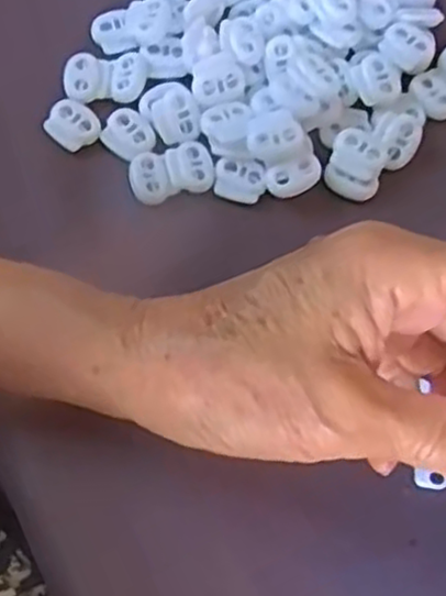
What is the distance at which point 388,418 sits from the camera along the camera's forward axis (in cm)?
20.8

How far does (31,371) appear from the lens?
22.6 centimetres

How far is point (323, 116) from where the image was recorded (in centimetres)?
32.4

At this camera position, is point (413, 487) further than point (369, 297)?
Yes

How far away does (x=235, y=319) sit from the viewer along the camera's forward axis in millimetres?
211

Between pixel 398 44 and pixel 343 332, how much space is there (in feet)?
0.58

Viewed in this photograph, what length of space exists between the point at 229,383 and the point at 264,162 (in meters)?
0.13

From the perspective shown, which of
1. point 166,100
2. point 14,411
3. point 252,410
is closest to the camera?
point 252,410

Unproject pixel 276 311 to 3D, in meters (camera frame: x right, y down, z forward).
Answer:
(0.014, 0.004, 0.212)

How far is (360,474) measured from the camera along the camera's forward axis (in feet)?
0.94

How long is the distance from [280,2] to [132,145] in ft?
0.29

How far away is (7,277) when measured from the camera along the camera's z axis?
0.23 meters

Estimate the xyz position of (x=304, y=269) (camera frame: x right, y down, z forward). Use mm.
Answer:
(22, -7, 214)

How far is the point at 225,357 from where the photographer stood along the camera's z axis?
0.21 metres

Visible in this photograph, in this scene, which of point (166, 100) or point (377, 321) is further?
point (166, 100)

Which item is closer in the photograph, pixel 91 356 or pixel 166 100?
pixel 91 356

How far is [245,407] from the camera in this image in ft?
0.68

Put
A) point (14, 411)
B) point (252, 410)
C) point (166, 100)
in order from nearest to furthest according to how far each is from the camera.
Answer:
point (252, 410) < point (14, 411) < point (166, 100)

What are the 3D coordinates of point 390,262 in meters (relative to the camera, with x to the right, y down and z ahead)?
(0.045, -0.009, 0.212)

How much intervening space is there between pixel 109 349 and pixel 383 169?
16.5 cm

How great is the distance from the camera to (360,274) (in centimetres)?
21.2

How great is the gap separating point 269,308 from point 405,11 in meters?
0.19

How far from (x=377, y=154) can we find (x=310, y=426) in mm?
151
